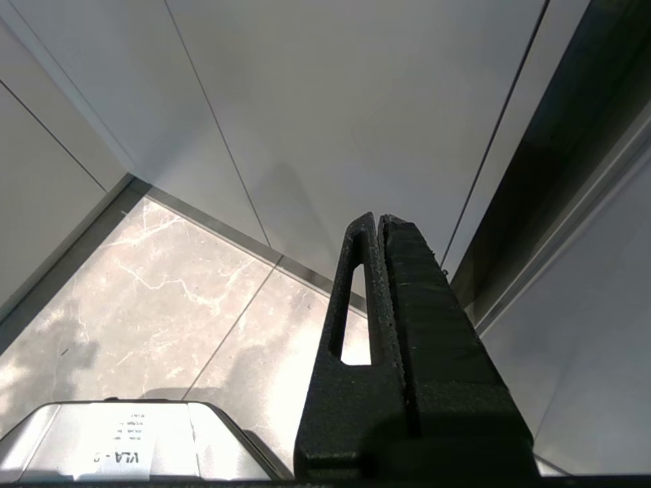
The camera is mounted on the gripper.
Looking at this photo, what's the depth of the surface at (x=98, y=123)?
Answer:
773 millimeters.
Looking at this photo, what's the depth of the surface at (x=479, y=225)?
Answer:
442 millimeters.
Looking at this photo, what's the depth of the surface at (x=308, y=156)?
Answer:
495 millimeters.
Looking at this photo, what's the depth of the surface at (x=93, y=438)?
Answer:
586 millimeters.
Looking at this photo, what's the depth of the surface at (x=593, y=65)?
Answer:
267 millimeters.
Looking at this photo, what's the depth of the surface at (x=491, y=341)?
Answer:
606 millimeters.
